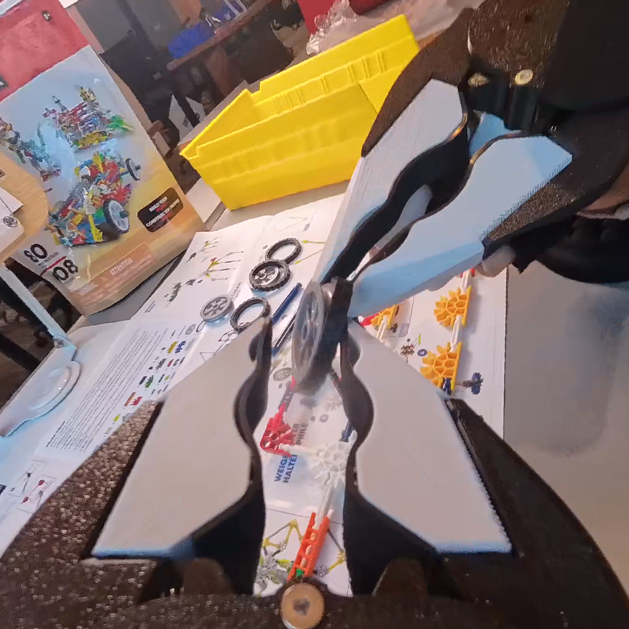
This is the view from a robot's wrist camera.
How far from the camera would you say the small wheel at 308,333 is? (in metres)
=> 0.148 m
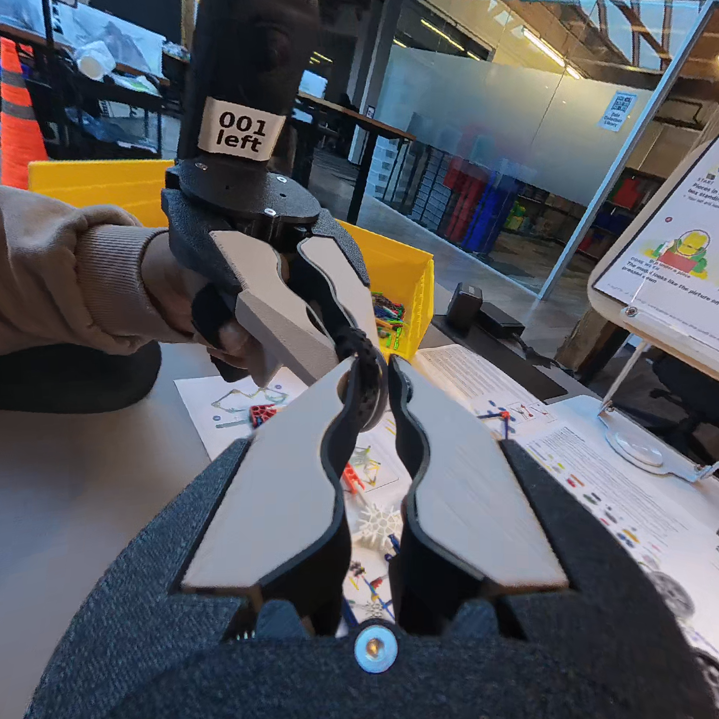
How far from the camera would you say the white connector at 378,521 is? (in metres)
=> 0.277 m
